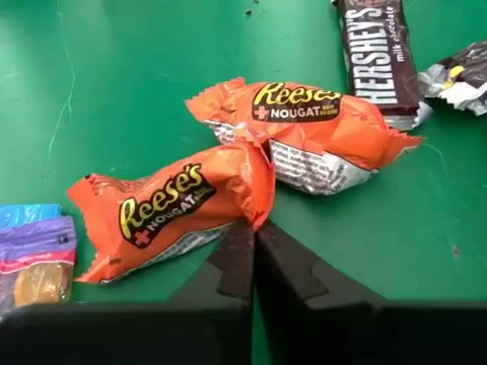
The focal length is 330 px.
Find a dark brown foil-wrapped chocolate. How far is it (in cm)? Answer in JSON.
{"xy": [378, 62], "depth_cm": 12.7}
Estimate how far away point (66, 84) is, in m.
0.17
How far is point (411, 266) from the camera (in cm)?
10.0
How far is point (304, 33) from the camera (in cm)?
15.4
